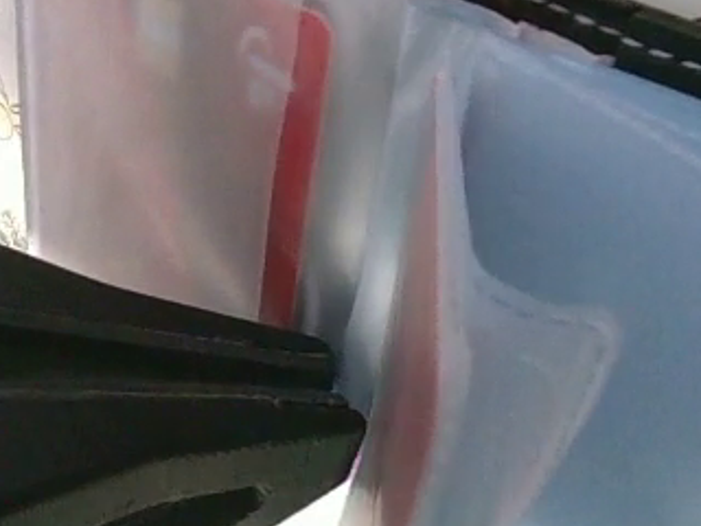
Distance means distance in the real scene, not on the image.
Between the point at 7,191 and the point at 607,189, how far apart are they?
132 millimetres

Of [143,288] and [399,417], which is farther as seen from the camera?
[143,288]

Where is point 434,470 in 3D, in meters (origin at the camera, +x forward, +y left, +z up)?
(0.092, -0.008, -0.020)

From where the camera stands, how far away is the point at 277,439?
0.112 metres

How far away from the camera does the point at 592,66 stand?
0.318 ft

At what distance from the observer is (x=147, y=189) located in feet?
0.467

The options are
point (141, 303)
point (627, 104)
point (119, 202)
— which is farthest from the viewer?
point (119, 202)

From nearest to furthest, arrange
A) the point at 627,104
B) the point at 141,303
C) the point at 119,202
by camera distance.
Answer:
the point at 627,104, the point at 141,303, the point at 119,202

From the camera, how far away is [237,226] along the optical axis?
0.134 m

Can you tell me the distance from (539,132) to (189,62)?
5.3cm

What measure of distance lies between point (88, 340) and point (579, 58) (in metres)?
0.062

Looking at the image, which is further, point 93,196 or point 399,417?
point 93,196

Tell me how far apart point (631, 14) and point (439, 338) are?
0.036 metres

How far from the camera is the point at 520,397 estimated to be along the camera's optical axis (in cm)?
9.7

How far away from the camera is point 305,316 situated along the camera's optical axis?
13.1 cm

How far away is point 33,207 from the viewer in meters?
0.165

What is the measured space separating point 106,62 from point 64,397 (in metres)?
0.063

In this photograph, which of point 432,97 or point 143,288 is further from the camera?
point 143,288

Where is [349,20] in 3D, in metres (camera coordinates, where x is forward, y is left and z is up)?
(0.113, 0.000, 0.028)

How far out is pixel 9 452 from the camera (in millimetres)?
87

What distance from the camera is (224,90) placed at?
5.01 inches

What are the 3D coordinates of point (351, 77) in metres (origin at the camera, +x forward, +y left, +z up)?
(0.115, 0.000, 0.022)

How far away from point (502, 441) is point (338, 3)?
0.055 m
